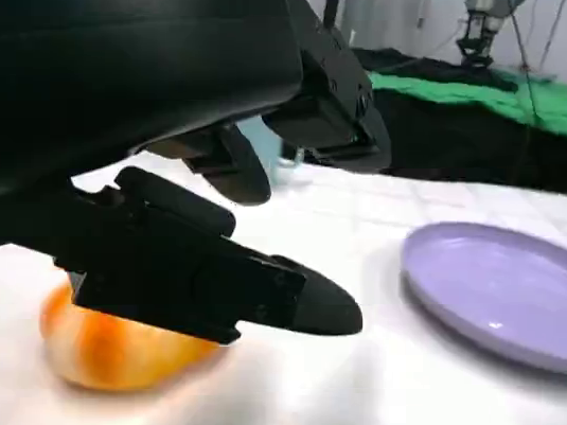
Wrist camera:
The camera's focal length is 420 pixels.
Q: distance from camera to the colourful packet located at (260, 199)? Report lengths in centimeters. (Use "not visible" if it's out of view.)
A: not visible
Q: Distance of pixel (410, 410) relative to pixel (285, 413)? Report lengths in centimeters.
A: 7.1 centimetres
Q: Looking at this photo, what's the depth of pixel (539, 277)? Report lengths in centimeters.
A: 37.3 centimetres
